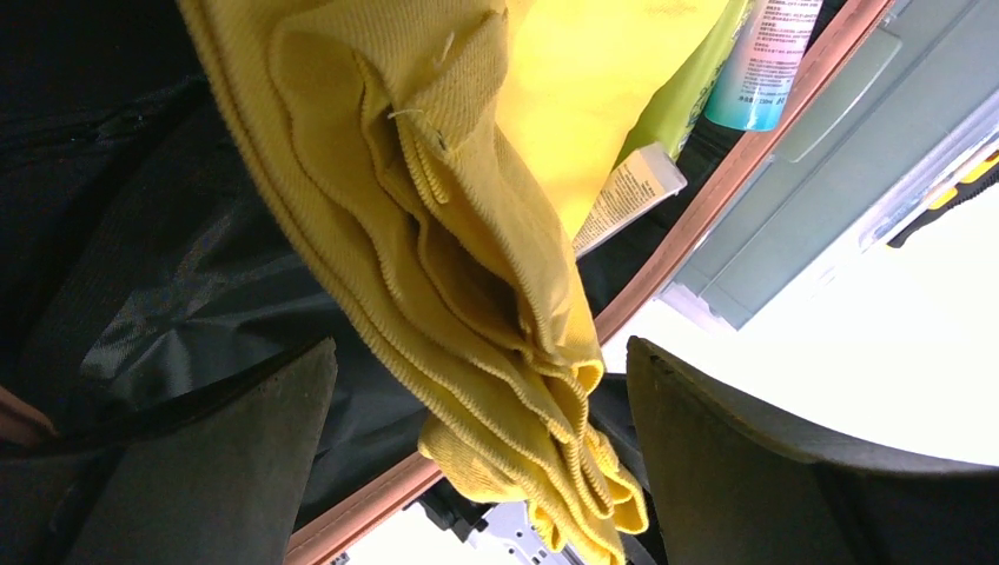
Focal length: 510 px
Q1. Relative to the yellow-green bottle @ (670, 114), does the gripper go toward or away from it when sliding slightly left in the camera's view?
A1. away from

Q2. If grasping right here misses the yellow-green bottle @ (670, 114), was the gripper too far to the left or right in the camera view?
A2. left

